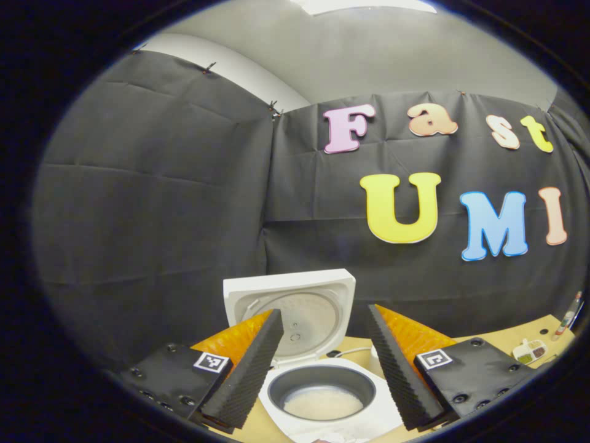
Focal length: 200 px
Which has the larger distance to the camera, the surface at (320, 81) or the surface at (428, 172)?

The surface at (320, 81).

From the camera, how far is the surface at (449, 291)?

562 mm.

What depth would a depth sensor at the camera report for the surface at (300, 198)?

990 mm.

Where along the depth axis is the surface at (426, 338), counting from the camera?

73 mm.

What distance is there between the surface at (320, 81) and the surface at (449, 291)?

3237 mm.

